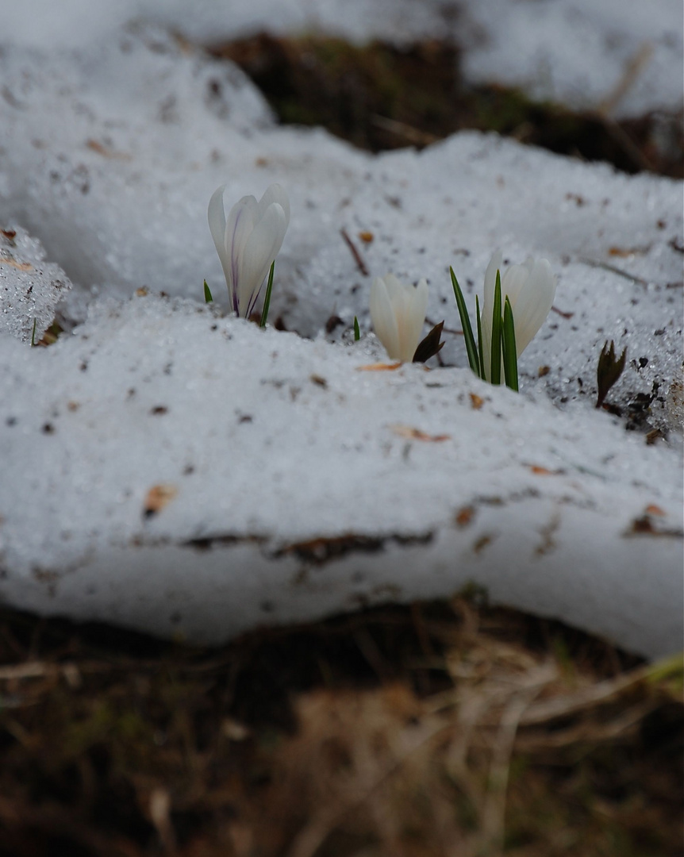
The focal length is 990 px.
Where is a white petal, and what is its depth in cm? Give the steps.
Pixel: (259, 255)
Opposite edges: (240, 313), (278, 204)
Apparent size = √((278 − 240)² + (313 − 204)²) = 115 px
Actual size ≈ 3.8 cm
Depth = focal length × actual size / apparent size = 990 × 3.8 / 115 = 32.7 cm
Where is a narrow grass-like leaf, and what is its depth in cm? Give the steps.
Pixel: (496, 332)
Opposite edges: (494, 384), (497, 270)
Apparent size = √((497 − 494)² + (384 − 270)²) = 114 px
Actual size ≈ 3.7 cm
Depth = focal length × actual size / apparent size = 990 × 3.7 / 114 = 32.1 cm
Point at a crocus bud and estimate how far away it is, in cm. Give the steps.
Pixel: (248, 241)
Opposite edges: (238, 314), (267, 188)
Apparent size = √((267 − 238)² + (314 − 188)²) = 129 px
Actual size ≈ 4.3 cm
Depth = focal length × actual size / apparent size = 990 × 4.3 / 129 = 33.0 cm
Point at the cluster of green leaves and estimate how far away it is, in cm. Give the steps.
Pixel: (497, 336)
Opposite edges: (452, 268), (512, 389)
Apparent size = √((512 − 452)² + (389 − 268)²) = 135 px
Actual size ≈ 4.4 cm
Depth = focal length × actual size / apparent size = 990 × 4.4 / 135 = 32.3 cm
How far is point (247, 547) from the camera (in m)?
0.26
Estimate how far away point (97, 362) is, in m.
0.30
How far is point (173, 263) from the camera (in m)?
0.39
